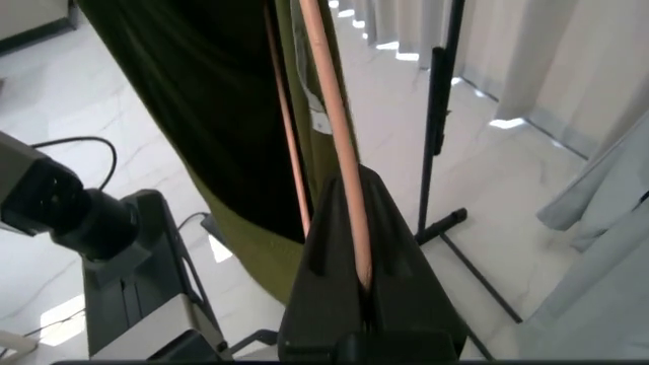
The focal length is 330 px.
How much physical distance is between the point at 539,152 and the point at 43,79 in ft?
11.22

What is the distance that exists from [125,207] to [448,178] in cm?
115.6

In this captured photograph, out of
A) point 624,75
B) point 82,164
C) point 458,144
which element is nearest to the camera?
point 624,75

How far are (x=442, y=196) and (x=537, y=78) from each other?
1.884 ft

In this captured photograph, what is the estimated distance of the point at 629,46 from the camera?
936 millimetres

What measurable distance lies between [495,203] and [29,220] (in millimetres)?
1289

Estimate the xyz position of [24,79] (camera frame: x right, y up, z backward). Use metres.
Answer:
(-2.457, 0.844, -2.630)

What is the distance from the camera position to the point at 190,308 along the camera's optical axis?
0.39 meters

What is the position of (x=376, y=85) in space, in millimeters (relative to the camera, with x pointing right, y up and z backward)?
(281, 516, -1739)

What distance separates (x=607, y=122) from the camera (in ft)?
3.59

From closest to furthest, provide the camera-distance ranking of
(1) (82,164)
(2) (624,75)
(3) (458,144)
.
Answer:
(2) (624,75), (3) (458,144), (1) (82,164)

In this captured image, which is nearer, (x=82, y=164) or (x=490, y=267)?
(x=490, y=267)

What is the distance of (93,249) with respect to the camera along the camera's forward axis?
433 millimetres

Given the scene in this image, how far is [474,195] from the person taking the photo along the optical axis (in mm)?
1248

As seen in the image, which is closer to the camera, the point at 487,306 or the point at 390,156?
the point at 487,306

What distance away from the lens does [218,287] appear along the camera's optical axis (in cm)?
118.4

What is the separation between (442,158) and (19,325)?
1.78m

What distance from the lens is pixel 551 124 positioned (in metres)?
1.30

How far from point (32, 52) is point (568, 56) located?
401.5 centimetres

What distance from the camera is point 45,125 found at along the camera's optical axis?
2.13 m

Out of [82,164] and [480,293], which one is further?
[82,164]

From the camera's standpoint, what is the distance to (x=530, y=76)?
1.23m

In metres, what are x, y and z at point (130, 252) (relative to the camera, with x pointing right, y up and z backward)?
(-0.271, -0.099, -0.451)
